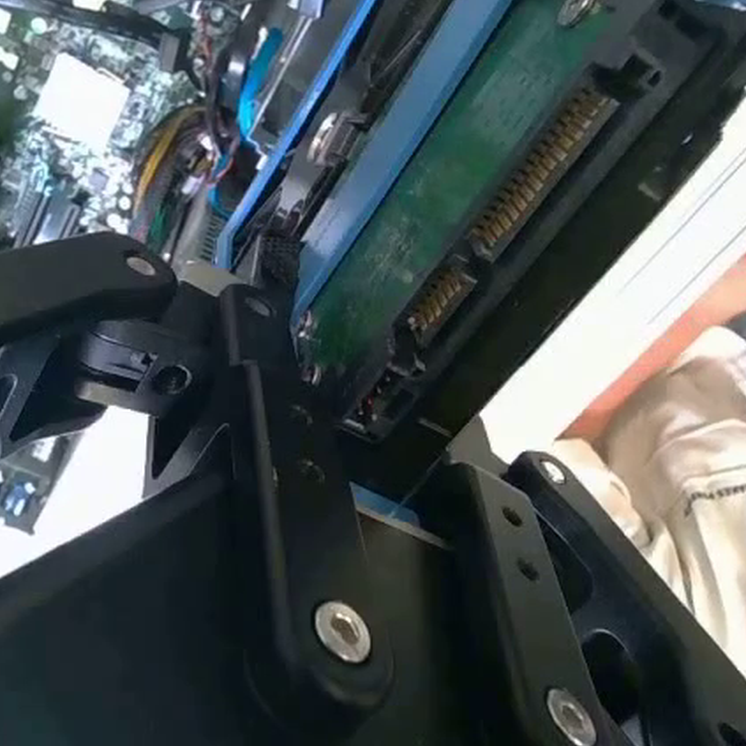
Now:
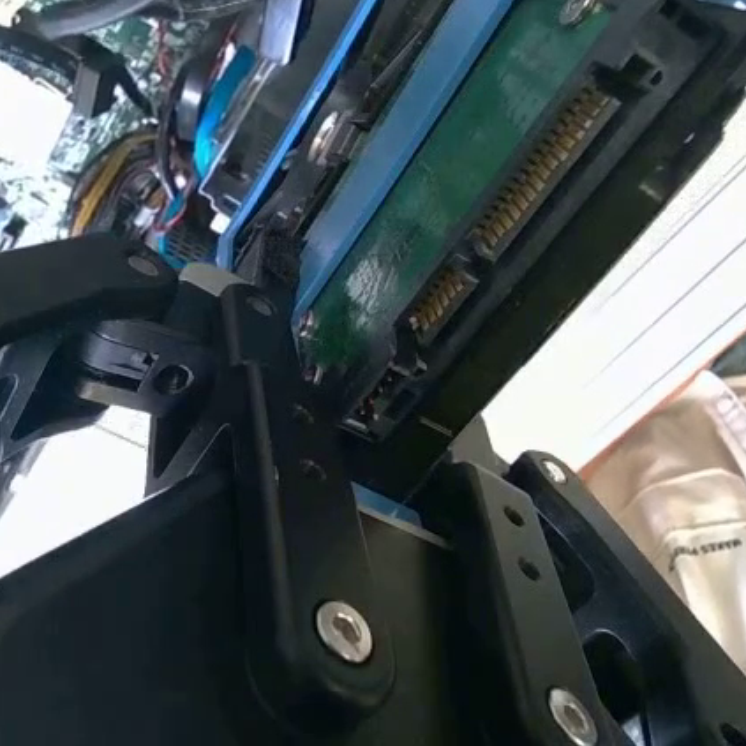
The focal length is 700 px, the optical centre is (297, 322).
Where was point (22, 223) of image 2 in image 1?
[86, 195]
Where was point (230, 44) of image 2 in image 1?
[263, 27]
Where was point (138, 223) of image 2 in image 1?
[185, 191]
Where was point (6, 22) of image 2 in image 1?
[99, 9]
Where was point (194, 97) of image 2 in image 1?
[239, 68]
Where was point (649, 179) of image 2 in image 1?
on the gripper
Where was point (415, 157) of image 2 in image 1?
on the gripper
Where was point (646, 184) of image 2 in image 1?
on the gripper
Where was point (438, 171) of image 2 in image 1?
on the gripper
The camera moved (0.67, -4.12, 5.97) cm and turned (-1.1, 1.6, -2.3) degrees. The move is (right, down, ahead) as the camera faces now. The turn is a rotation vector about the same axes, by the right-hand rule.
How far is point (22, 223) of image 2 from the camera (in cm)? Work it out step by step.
Same point in image 1: (86, 195)
Lens distortion: small
Without the rotation = (86, 195) rotated by (1.1, -1.6, 2.3) degrees = (69, 171)
Parallax in y = 171 - 223 = -52 px
Pixels from centre = 171 - 322 = -151 px
Depth = (focal length * move down - pixels from centre * move ahead) / parallax = (700 * (-4.12) - (-151) * 5.97) / (-52) = (-2884 - (-901.47)) / (-52) = -1982.53 / (-52) = 38.1 cm
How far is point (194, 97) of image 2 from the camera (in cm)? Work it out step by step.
Same point in image 1: (239, 68)
Lens distortion: small
Without the rotation = (239, 68) rotated by (1.1, -1.6, 2.3) degrees = (229, 49)
Parallax in y = 49 - 97 = -48 px
Pixels from centre = 49 - 322 = -273 px
Depth = (focal length * move down - pixels from centre * move ahead) / parallax = (700 * (-4.12) - (-273) * 5.97) / (-48) = (-2884 - (-1629.81)) / (-48) = -1254.19 / (-48) = 26.1 cm
